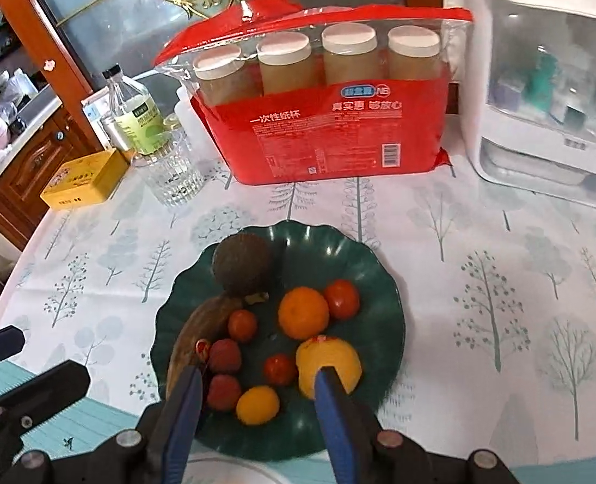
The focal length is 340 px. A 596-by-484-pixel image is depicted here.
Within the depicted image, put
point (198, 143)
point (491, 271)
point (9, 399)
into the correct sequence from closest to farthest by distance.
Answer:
point (9, 399) < point (491, 271) < point (198, 143)

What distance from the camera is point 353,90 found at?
1.037 ft

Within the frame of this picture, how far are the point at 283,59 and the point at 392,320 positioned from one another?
267mm

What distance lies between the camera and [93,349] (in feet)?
1.103

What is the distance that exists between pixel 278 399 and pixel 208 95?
307 mm

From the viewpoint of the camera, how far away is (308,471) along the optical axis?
0.228 m

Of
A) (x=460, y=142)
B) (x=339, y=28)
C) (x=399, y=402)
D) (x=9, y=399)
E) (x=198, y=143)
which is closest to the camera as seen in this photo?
(x=9, y=399)

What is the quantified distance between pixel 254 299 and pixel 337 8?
31.0cm

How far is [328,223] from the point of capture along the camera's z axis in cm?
38.9

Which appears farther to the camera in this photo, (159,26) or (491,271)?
(159,26)

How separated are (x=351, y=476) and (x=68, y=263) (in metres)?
0.541

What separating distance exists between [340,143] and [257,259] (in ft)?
0.581

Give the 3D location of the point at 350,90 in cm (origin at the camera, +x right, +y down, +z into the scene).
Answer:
(5.7, -15.7, 31.5)

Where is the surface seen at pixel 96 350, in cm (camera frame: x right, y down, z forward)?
(-24.4, 12.7, 33.5)

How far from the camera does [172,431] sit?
0.074 meters

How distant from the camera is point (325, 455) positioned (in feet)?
0.770

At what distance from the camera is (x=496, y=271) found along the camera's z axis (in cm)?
31.1

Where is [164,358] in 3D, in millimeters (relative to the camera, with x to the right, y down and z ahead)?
(-129, 111, 288)

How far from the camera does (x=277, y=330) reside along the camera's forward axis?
308mm

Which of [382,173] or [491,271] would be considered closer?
[491,271]

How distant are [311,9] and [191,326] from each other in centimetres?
33.5

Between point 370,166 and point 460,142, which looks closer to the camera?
point 370,166

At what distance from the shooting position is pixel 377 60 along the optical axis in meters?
0.294
